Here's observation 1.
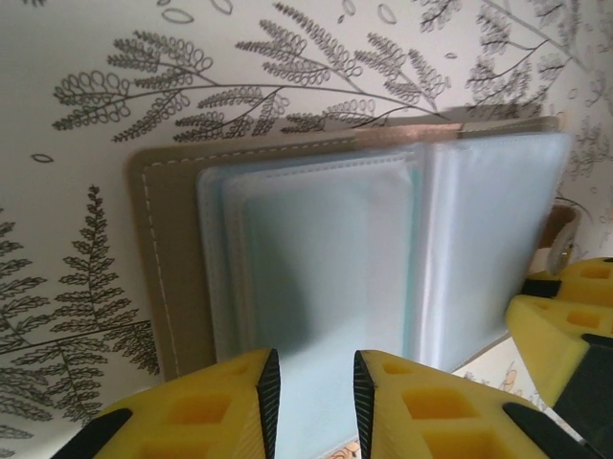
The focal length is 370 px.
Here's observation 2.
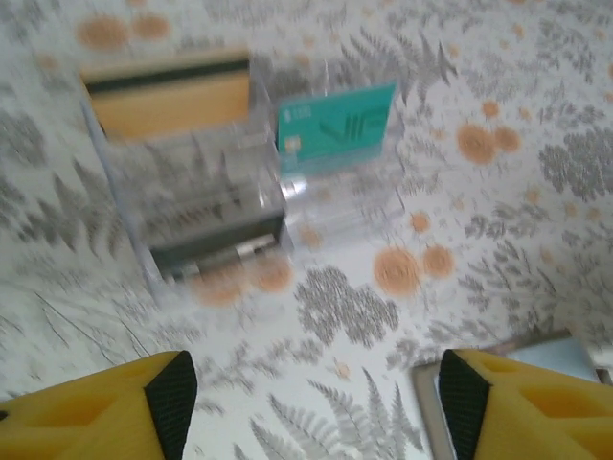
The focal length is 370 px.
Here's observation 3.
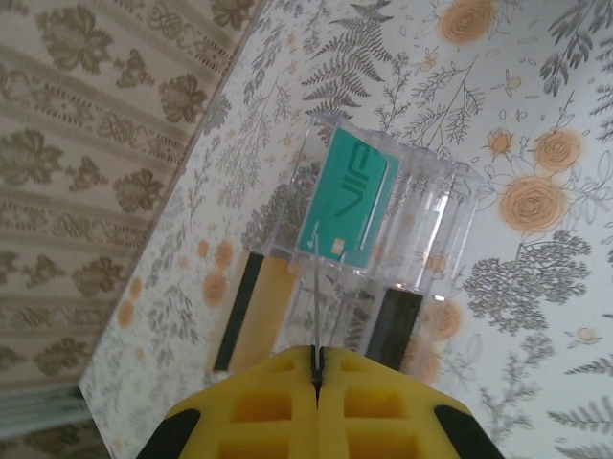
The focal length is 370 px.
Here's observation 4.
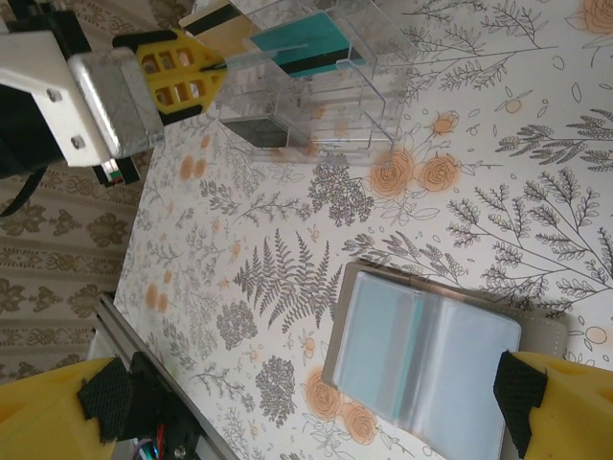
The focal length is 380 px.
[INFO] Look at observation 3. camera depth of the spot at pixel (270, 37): 0.458 metres
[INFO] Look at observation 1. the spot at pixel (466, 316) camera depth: 0.144 metres
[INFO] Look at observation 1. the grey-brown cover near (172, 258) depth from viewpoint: 0.089 metres
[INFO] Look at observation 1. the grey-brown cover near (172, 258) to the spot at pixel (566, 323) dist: 0.140 metres
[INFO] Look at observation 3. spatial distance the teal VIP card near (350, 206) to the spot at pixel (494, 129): 0.133 metres
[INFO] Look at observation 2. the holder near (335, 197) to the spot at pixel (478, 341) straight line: 0.171 metres
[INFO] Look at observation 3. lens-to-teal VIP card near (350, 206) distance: 0.264 metres
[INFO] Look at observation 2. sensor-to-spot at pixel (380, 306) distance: 0.300 metres
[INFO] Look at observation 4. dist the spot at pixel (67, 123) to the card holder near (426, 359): 0.242 metres
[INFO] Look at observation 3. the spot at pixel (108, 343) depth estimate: 0.532 metres
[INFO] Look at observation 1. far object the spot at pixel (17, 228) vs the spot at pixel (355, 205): the spot at pixel (355, 205)
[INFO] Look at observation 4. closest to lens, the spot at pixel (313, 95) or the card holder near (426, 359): the card holder near (426, 359)
